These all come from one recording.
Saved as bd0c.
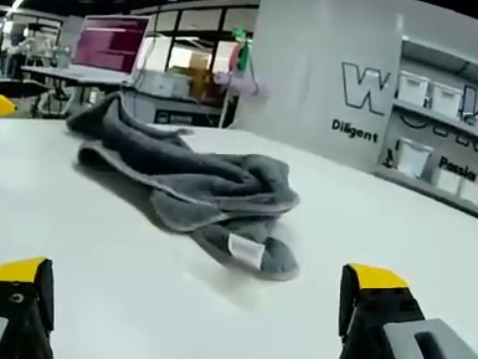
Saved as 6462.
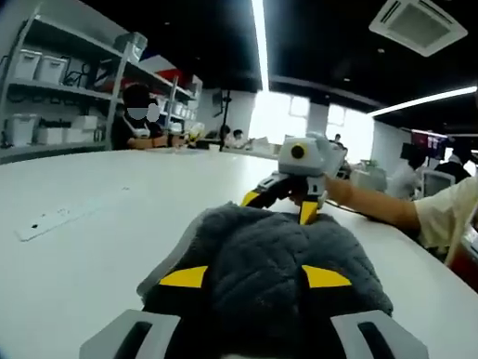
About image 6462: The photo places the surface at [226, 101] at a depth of 2.23 m.
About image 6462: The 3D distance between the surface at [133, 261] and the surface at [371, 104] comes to 6.31 m.
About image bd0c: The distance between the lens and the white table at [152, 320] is 0.15 m.
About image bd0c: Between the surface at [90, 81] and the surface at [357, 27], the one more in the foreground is the surface at [90, 81].
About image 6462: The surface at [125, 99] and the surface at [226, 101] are 1.25 m apart.
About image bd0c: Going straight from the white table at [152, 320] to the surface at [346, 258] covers 0.25 m.
